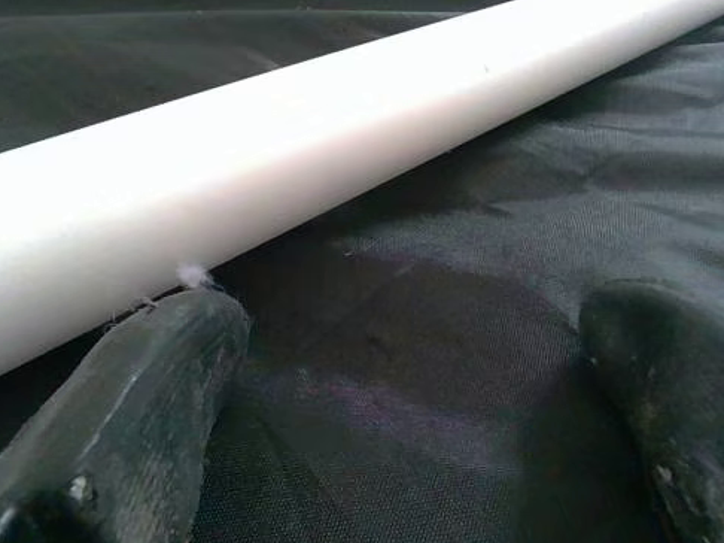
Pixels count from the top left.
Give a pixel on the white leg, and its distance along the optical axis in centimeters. <264, 140>, 11.3 cm
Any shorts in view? no
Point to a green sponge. no green sponge visible
